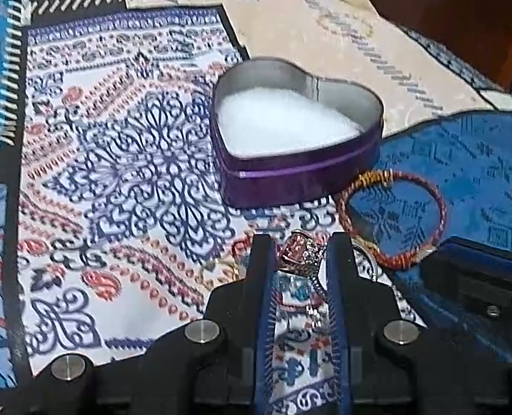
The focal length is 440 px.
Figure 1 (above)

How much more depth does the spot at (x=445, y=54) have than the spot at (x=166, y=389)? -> 0.302 meters
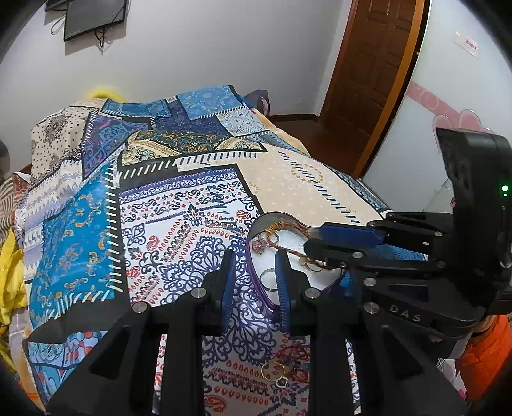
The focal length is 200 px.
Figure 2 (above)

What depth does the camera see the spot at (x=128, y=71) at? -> 0.812 meters
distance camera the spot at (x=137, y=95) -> 0.964 meters
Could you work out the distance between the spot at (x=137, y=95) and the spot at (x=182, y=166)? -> 1.197 meters
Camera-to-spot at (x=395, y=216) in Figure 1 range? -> 0.223 meters
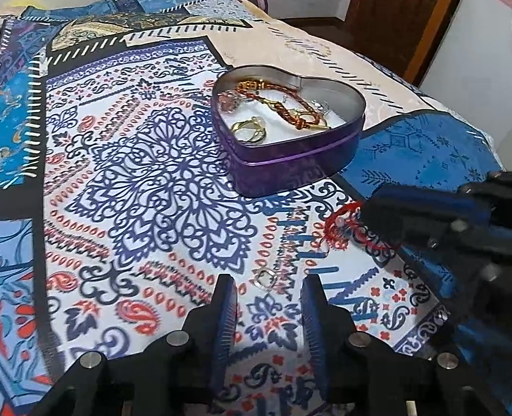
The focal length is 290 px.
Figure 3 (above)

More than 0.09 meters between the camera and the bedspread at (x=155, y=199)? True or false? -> true
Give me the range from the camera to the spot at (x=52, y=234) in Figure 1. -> 0.190 meters
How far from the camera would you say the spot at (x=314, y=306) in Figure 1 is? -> 0.194 meters
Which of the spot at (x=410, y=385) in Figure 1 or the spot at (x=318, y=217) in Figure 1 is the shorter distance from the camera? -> the spot at (x=410, y=385) in Figure 1
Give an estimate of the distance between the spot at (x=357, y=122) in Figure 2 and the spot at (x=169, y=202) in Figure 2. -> 1.908 meters
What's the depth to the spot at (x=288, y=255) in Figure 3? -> 0.141 meters
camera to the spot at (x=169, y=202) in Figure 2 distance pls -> 0.218 meters
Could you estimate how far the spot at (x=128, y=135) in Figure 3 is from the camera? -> 0.188 meters
